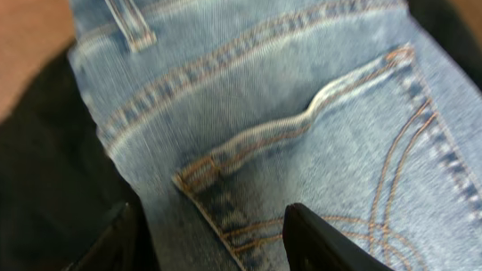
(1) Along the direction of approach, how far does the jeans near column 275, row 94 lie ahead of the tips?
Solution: 6.0 cm.
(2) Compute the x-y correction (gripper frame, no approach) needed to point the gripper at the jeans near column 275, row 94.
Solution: 3.2 cm right and 2.1 cm up.
